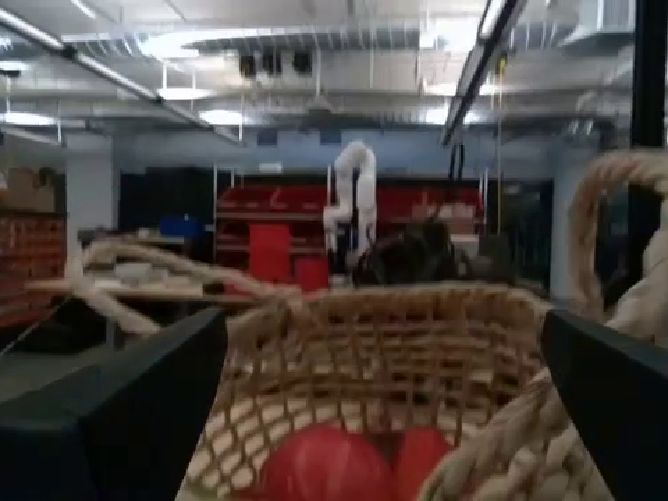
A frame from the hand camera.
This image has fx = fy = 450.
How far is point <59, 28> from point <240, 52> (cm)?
I get 138.0 centimetres.

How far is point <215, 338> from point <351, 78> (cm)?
I get 435.1 centimetres.

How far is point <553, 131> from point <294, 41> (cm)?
I get 264.6 centimetres.

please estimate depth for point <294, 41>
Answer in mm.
Around 3580 millimetres.

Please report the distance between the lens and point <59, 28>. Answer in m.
It's roughly 3.590 metres from the lens.

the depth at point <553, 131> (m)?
Approximately 4.361 metres.

